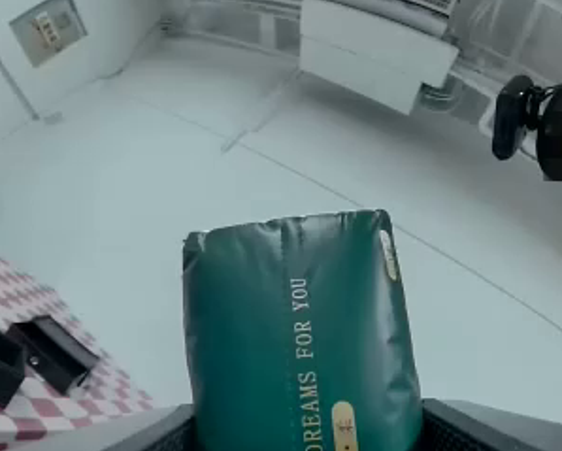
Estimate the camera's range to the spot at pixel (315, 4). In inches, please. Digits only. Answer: 62.3
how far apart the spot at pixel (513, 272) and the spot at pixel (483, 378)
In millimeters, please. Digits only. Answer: 614
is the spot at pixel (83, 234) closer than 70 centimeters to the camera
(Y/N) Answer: N
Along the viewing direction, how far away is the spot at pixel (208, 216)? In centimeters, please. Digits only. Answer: 154.4
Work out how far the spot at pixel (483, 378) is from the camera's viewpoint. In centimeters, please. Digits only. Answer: 94.6
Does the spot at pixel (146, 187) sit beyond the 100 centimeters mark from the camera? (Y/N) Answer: Y
